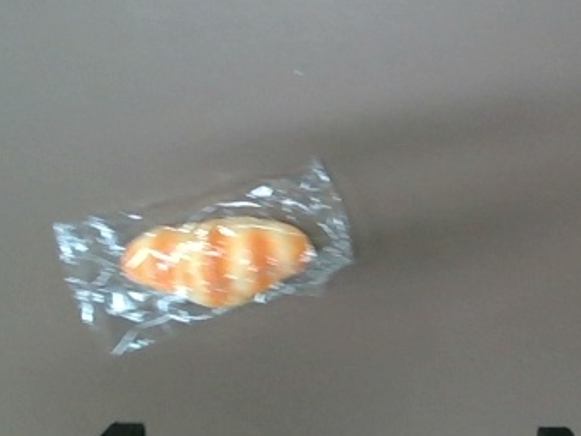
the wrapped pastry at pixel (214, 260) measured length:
20.3 cm.
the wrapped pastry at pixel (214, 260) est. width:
8.1 cm.
